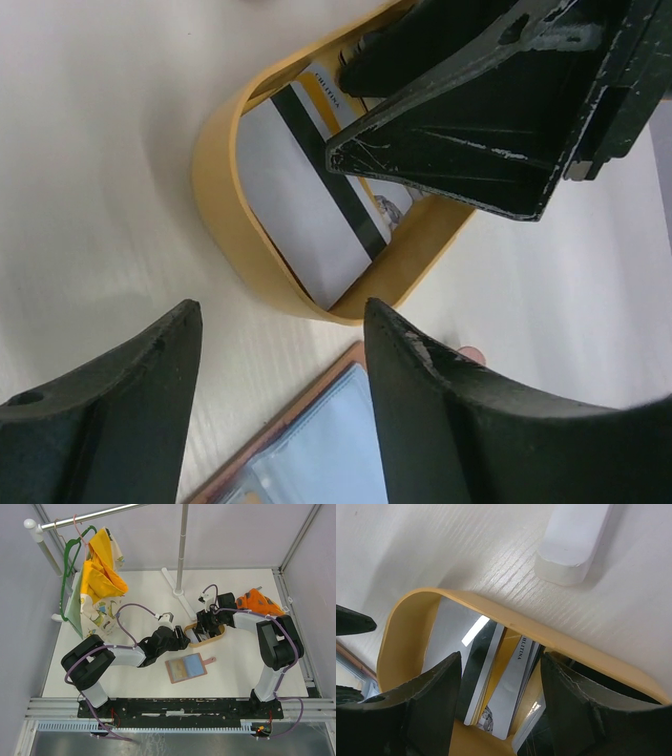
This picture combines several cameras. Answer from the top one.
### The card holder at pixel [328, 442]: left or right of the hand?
Right

